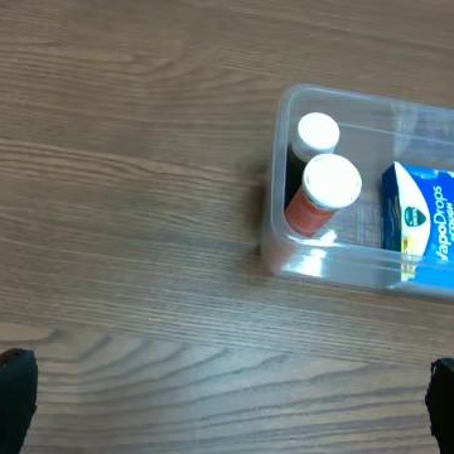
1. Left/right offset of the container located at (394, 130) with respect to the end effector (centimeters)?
About 13.7 cm right, I think.
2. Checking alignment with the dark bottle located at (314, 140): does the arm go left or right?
From what I can see, right.
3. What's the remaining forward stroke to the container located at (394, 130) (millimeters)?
Approx. 271 mm.
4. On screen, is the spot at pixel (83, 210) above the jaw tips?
Yes.
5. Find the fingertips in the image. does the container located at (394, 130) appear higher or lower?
The container located at (394, 130) is higher in the image.
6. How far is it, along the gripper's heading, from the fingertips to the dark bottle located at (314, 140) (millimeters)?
Roughly 200 mm ahead of the tips.
